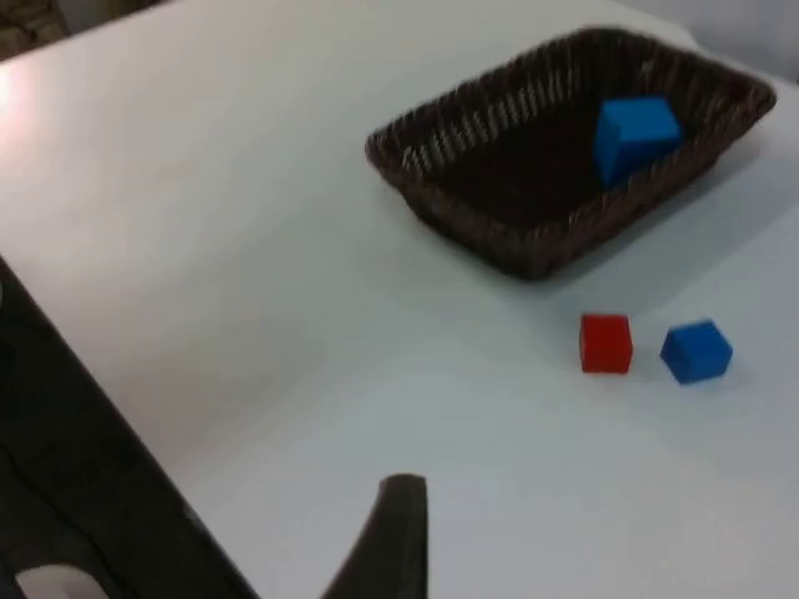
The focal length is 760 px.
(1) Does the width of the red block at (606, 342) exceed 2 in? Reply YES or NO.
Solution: NO
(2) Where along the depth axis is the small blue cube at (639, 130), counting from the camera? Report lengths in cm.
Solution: 57.4 cm
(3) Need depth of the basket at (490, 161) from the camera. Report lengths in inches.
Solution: 25.5 in
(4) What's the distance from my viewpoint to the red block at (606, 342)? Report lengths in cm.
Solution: 48.1 cm
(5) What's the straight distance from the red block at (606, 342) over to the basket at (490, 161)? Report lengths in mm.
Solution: 230 mm
